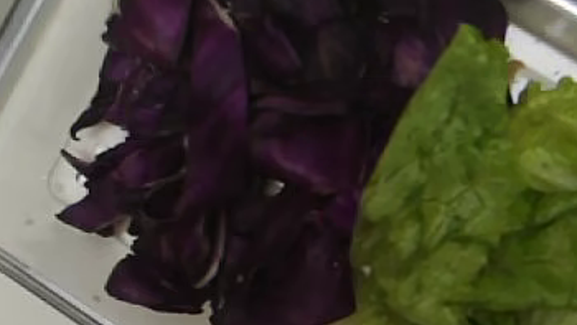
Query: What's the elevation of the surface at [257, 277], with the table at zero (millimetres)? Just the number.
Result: 24
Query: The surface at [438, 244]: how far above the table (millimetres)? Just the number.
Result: 40
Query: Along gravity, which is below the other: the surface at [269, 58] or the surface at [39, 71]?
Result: surface at [39, 71]
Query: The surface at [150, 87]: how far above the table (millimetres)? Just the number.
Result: 18
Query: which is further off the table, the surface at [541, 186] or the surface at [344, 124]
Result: surface at [541, 186]
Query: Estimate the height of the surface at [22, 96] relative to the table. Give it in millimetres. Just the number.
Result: 0
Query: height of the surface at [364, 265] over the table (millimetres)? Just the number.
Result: 34
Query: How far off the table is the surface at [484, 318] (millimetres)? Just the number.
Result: 24
